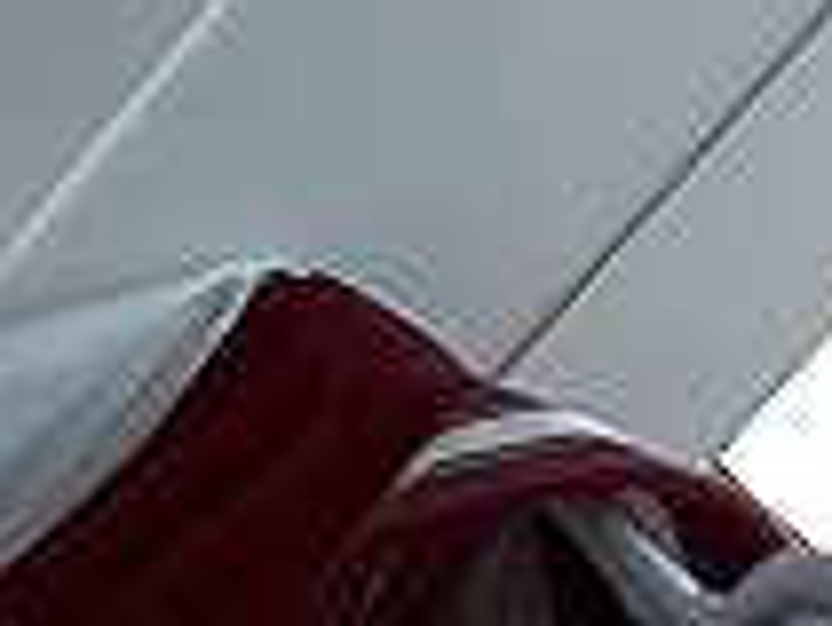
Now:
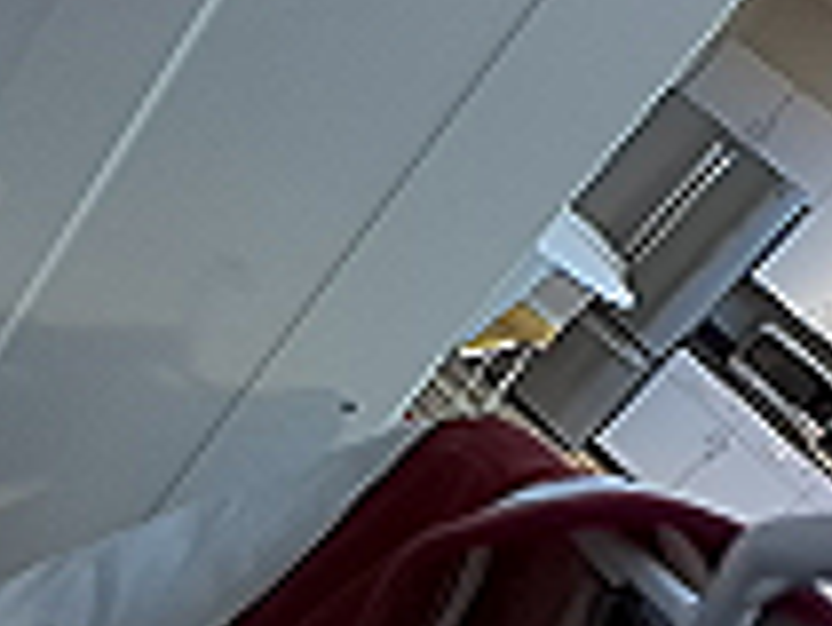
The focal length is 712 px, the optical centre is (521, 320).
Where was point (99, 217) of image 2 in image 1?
out of view
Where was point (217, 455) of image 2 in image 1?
out of view
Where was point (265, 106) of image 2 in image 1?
out of view
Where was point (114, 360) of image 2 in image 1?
out of view
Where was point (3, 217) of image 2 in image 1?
out of view
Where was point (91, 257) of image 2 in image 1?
out of view
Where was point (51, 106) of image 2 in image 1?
out of view
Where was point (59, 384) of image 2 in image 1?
out of view
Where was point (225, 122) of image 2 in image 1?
out of view
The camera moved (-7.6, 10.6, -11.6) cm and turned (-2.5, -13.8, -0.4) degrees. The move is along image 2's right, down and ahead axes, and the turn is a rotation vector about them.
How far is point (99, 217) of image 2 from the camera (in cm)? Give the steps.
Same point in image 1: out of view, so can't triangulate
Depth: about 56.4 cm
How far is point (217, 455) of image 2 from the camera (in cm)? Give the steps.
Same point in image 1: out of view, so can't triangulate
Depth: about 60.6 cm
